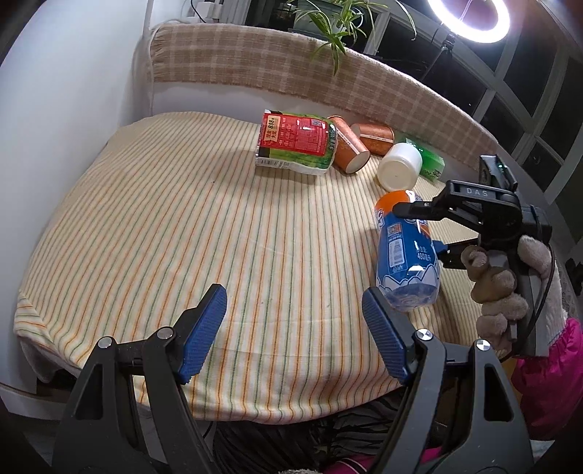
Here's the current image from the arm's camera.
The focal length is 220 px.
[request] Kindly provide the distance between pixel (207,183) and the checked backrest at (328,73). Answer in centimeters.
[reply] ~31.2 centimeters.
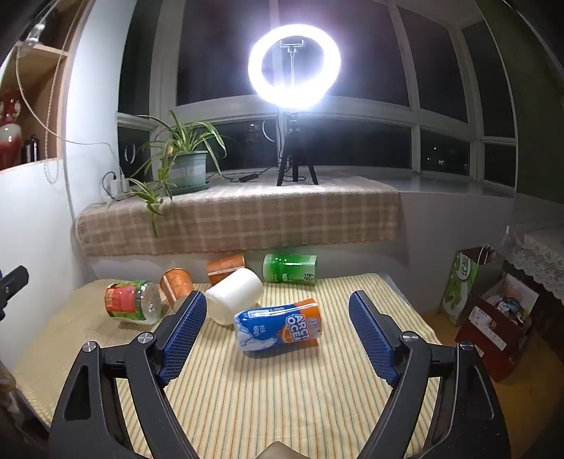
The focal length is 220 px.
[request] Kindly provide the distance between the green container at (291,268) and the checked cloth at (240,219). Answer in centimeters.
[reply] ~15.1 centimeters.
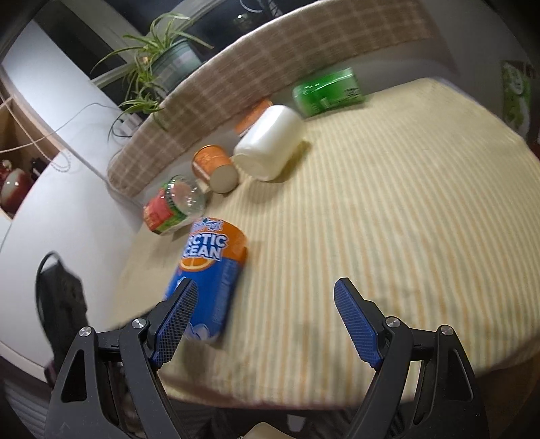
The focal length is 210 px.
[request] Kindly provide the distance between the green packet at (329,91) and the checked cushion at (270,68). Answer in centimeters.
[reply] ~11.6 centimeters.
